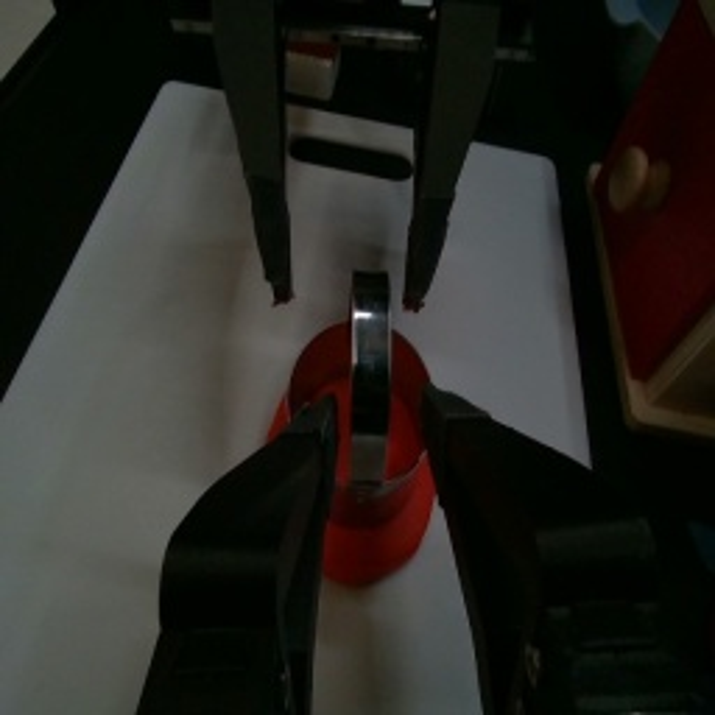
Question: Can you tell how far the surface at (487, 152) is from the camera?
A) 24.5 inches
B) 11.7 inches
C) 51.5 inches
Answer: B) 11.7 inches

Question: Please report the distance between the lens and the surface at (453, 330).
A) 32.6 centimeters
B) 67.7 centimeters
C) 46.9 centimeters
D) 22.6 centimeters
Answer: D) 22.6 centimeters

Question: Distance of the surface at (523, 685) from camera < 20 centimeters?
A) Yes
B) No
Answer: A) Yes

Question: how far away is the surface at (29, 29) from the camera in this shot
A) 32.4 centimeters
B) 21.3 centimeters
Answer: A) 32.4 centimeters

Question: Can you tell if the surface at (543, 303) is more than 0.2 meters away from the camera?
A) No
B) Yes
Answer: B) Yes

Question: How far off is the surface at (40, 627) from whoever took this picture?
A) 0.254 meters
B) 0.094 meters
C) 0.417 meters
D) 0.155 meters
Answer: D) 0.155 meters

